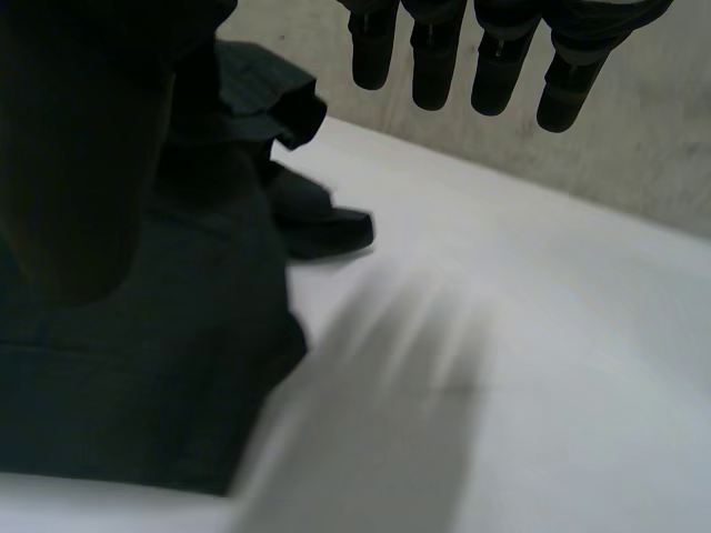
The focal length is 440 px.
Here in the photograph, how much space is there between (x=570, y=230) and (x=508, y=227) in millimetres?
96

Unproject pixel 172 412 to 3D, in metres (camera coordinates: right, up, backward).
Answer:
(-0.069, -0.058, -0.169)

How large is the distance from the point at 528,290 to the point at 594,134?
38.4cm

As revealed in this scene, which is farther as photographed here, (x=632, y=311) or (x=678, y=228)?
(x=678, y=228)

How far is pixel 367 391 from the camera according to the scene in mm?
217

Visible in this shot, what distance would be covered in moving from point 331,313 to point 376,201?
0.203 m

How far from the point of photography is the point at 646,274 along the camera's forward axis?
16.90 inches

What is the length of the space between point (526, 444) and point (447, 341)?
0.072 m

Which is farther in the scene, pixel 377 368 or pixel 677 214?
pixel 677 214

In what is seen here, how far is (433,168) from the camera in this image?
602mm

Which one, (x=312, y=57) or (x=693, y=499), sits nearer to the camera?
(x=693, y=499)

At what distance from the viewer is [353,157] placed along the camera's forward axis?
0.569m

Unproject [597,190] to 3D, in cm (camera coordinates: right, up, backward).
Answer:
(35.5, 10.5, -62.9)

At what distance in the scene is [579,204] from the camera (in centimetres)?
60.8

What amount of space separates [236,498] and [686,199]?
2.238 ft

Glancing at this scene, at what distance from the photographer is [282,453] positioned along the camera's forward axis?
183mm

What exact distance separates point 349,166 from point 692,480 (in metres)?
0.424

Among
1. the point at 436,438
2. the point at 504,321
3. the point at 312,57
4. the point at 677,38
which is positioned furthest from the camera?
the point at 312,57

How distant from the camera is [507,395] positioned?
23.6 centimetres

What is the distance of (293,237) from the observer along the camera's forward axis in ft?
1.008

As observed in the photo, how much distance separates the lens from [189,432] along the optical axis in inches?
6.63

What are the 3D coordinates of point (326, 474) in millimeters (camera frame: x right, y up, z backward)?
(-10, -87, -179)

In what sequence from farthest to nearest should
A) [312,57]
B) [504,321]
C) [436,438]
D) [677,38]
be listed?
[312,57]
[677,38]
[504,321]
[436,438]
